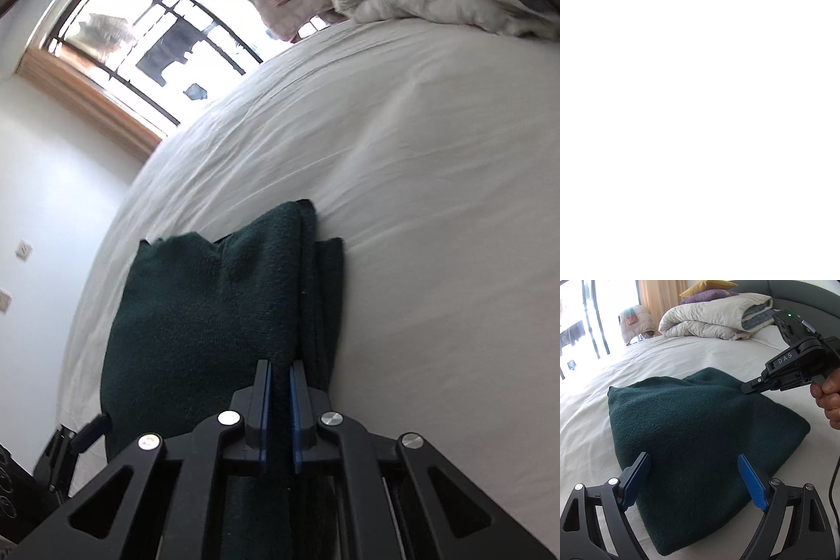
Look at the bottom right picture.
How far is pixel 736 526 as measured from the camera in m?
0.11

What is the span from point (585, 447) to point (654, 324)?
85.52 inches

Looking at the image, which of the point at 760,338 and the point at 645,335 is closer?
the point at 760,338

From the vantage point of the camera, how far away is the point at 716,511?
0.10 metres

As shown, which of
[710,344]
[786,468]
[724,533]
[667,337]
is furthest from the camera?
[667,337]

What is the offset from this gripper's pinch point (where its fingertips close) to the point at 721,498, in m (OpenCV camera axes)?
(0.025, 0.040, -0.019)

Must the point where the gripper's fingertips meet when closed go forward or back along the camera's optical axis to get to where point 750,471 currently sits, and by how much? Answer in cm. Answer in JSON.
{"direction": "back", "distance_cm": 3.9}

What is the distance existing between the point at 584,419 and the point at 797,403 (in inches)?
23.86

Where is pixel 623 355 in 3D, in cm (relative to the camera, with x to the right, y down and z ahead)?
(-54.4, -46.3, 75.9)

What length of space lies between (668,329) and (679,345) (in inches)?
20.43

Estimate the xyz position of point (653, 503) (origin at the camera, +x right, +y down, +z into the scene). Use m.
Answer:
(-0.044, 0.079, 0.104)

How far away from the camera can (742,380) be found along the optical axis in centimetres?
36.1

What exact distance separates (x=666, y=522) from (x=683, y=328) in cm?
112.2

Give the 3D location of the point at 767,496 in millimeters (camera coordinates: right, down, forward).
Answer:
(41, 46, 62)

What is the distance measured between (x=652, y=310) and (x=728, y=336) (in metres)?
1.79

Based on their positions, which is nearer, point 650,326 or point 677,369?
point 677,369

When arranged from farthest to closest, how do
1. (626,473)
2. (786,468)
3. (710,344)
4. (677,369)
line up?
(710,344)
(677,369)
(786,468)
(626,473)

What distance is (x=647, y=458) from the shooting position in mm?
111

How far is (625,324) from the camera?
4.112 ft

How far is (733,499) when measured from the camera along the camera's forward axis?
0.358 feet

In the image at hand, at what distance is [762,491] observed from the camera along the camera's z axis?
6.7 cm

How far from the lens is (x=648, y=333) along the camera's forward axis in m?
1.60

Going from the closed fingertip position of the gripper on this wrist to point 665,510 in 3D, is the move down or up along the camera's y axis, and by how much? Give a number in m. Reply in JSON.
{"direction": "down", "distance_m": 0.049}

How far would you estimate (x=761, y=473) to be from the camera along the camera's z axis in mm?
84

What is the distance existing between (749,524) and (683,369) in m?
0.45

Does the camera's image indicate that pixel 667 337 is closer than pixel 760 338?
No

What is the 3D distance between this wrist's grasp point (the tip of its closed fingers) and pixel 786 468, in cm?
14.2
